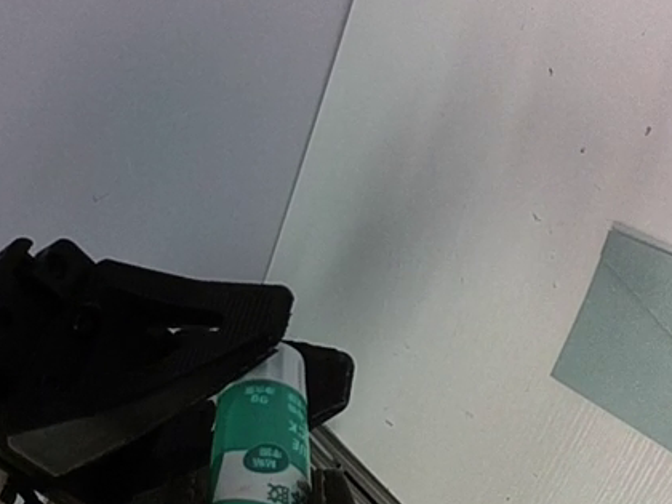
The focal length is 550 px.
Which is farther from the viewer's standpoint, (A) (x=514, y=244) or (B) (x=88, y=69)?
(B) (x=88, y=69)

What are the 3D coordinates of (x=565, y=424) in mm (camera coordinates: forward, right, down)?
(359, 166, 123)

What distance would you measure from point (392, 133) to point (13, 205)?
387 millimetres

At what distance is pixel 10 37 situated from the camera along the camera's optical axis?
0.42 m

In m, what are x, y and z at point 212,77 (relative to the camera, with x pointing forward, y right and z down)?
(0.552, -0.129, -0.185)

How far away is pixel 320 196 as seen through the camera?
61.8 centimetres

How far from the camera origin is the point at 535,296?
0.40 metres

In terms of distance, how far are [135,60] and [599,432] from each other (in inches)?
20.53

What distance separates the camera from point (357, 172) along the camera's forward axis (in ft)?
1.87

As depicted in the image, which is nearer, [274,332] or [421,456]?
[274,332]

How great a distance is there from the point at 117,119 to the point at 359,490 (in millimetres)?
441

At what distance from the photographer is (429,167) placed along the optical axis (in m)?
0.49

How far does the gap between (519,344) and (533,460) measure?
88mm

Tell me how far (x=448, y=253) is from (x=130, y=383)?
379 millimetres

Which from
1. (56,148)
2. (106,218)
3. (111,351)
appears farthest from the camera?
(106,218)

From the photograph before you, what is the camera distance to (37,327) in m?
0.15

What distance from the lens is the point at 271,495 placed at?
87 millimetres

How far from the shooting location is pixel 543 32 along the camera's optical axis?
407 mm

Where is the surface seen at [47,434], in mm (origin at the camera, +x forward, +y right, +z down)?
(115, -68, 45)

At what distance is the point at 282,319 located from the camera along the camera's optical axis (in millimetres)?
116

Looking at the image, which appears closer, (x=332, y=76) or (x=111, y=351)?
(x=111, y=351)

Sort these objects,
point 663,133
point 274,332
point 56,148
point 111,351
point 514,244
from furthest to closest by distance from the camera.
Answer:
1. point 56,148
2. point 514,244
3. point 663,133
4. point 111,351
5. point 274,332

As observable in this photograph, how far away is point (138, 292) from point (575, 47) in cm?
38.2
